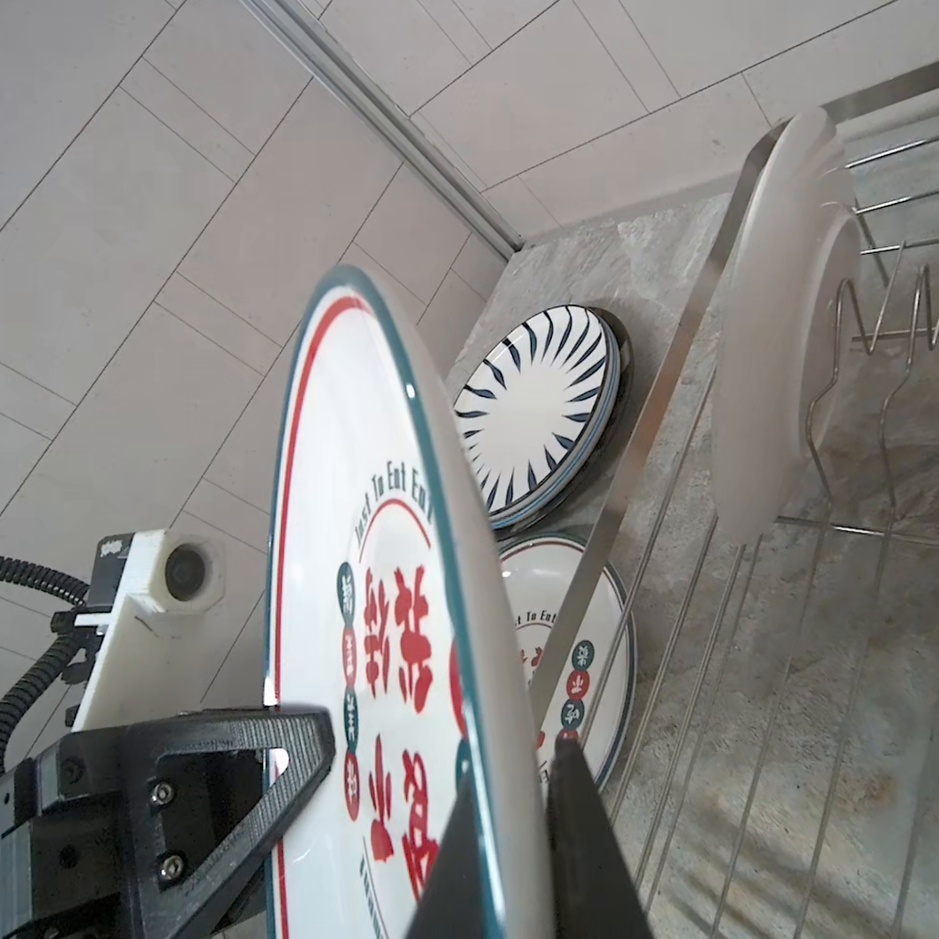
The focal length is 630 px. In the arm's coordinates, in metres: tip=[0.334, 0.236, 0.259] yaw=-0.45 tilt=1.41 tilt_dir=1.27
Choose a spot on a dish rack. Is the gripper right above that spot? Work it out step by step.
Dish rack: at (917, 753)
Going straight down, the gripper lands: below the picture
Offset right in the picture: about 0.014 m
Offset up in the picture: about 0.077 m
Picture right, in the arm's axes = (cos(yaw), sin(yaw)) = (cos(-0.45), sin(-0.45)) = (0.900, -0.435)
Picture up, in the arm's axes = (-sin(yaw), cos(yaw)) = (0.435, 0.900)
Move = offset right * picture right + offset up * picture up = 0.014 * (0.900, -0.435) + 0.077 * (0.435, 0.900) = (0.046, 0.063) m
Target = tip + move = (0.334, 0.236) + (0.046, 0.063) = (0.380, 0.299) m
Length of the move = sqrt(0.046^2 + 0.063^2) = 0.078 m
Lined up (within 0.02 m)? 0.078 >= 0.02, so no
